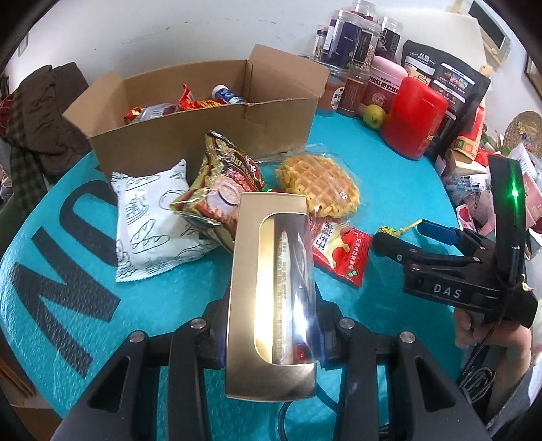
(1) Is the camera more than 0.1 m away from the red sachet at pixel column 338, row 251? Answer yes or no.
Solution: Yes
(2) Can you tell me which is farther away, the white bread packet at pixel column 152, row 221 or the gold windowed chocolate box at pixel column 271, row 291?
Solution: white bread packet
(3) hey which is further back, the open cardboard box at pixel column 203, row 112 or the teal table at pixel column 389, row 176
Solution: teal table
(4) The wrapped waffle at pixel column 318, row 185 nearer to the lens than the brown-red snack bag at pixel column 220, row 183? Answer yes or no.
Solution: No
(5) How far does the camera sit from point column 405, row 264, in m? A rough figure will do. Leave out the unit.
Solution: 0.12
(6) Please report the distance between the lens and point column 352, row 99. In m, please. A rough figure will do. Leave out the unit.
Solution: 0.35
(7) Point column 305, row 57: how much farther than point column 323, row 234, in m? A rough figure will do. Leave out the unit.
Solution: 0.15
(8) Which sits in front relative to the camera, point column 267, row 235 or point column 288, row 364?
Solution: point column 288, row 364
